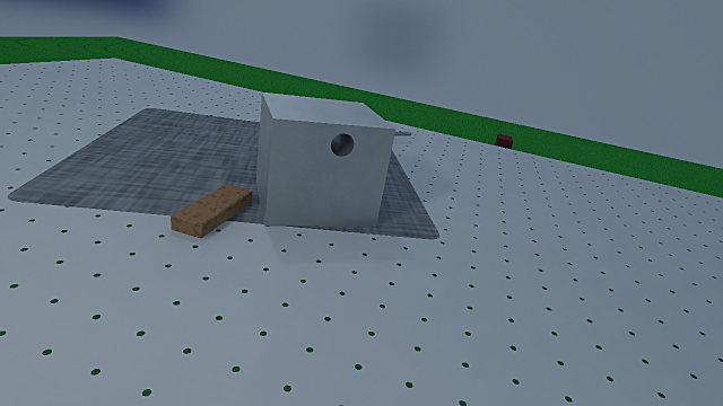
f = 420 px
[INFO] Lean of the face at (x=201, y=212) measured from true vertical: 90 degrees
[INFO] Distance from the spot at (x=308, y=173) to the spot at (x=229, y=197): 0.05 m
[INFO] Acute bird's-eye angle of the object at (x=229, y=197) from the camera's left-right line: 75 degrees
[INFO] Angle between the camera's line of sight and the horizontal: 24 degrees
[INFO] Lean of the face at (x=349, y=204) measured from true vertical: 0 degrees
